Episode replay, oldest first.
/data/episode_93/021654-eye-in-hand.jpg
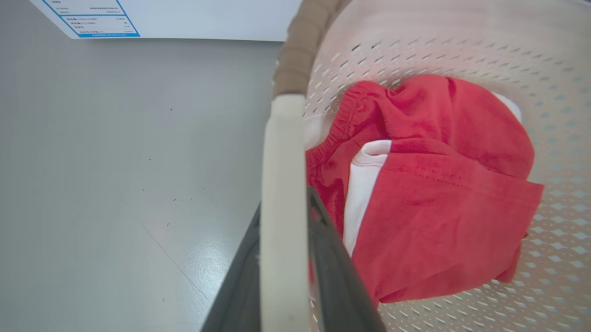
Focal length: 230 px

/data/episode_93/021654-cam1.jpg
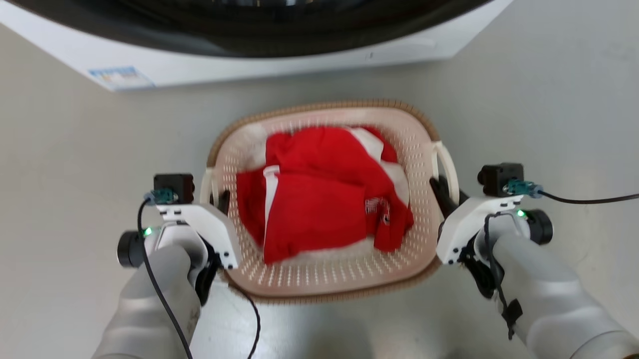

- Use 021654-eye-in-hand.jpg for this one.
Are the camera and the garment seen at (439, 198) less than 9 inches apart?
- Yes
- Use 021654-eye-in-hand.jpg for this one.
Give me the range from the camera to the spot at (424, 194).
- From the look of it, the spot at (424, 194) is 5.3 inches from the camera.
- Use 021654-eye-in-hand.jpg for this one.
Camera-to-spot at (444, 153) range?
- Measured from the camera, the spot at (444, 153) is 5.3 inches away.
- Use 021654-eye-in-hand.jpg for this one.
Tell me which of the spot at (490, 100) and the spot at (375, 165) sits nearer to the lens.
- Checking the spot at (490, 100) against the spot at (375, 165), the one with less depth is the spot at (375, 165).
